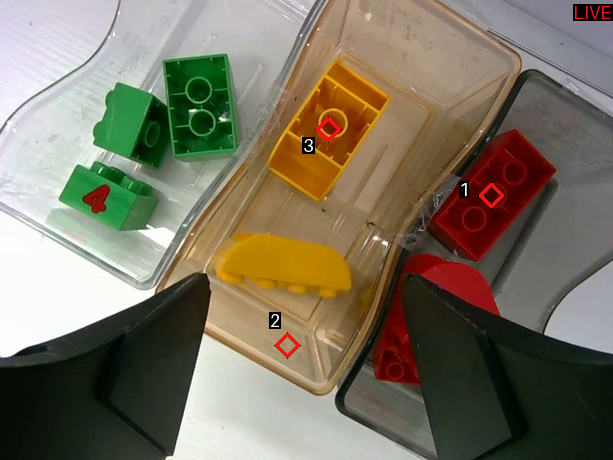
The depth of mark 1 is 18.9 centimeters.
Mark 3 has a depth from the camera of 17.3 centimeters.
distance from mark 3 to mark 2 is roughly 10.0 centimeters
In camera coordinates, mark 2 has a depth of 17.2 centimeters.
